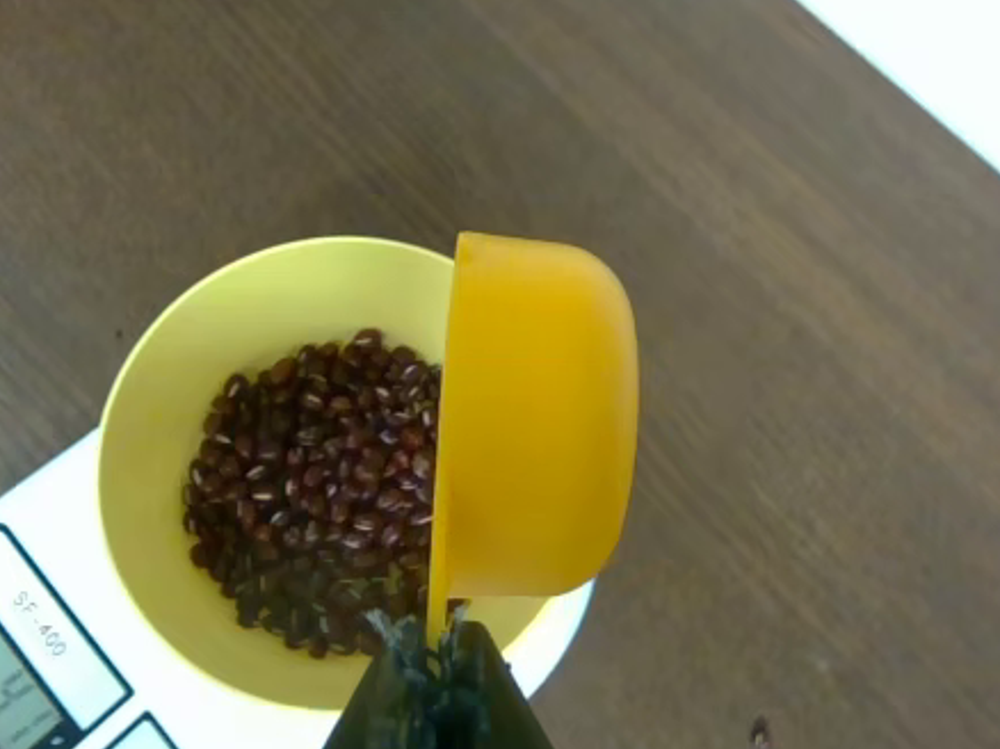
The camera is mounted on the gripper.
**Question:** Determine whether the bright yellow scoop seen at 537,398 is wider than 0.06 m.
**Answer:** no

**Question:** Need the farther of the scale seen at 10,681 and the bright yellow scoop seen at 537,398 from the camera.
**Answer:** the scale

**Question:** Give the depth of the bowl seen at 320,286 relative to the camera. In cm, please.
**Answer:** approximately 21.0 cm

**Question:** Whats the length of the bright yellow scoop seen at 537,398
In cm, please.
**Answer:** approximately 5.1 cm

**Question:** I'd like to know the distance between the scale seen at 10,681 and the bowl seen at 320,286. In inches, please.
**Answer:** approximately 5.7 in

